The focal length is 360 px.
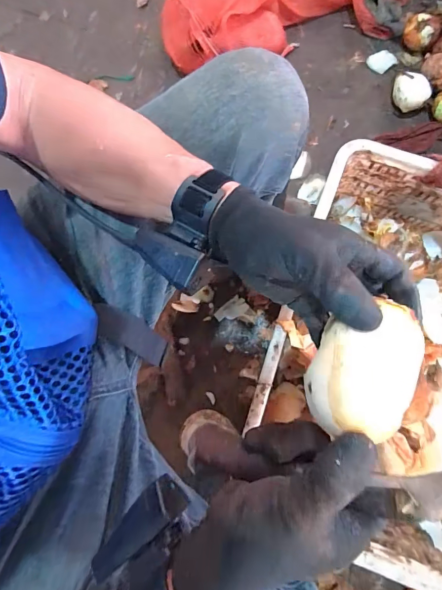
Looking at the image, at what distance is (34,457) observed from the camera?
0.926 feet

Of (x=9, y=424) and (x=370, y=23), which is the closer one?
(x=9, y=424)

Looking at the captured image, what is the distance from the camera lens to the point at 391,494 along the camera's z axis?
0.256 metres

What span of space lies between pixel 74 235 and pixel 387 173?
464 mm

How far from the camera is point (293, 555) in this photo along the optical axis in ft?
0.802

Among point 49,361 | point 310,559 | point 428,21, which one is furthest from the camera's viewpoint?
point 428,21

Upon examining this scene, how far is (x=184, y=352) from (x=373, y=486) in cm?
58.6

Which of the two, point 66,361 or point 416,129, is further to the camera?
point 416,129

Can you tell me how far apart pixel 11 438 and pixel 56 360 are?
0.059 metres

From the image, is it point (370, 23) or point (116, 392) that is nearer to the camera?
point (116, 392)

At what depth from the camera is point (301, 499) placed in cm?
23.0

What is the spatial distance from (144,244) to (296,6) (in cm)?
87.9

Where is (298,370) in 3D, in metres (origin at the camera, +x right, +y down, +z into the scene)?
(0.123, 0.106, 0.566)

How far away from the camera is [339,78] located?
0.787 meters

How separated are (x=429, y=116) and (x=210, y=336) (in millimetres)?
728

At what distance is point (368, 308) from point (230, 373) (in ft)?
1.991

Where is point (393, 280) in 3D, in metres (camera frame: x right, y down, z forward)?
(0.136, -0.013, 0.267)

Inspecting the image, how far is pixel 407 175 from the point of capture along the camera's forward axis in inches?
19.98

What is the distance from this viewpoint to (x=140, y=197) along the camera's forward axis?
29.9 cm

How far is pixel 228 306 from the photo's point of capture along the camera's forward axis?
80.0 centimetres

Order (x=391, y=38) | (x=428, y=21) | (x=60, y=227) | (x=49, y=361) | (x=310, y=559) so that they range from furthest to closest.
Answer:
(x=391, y=38) → (x=428, y=21) → (x=60, y=227) → (x=49, y=361) → (x=310, y=559)

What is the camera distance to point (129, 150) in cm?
28.3

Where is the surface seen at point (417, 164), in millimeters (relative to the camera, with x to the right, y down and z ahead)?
(294, -195, 470)
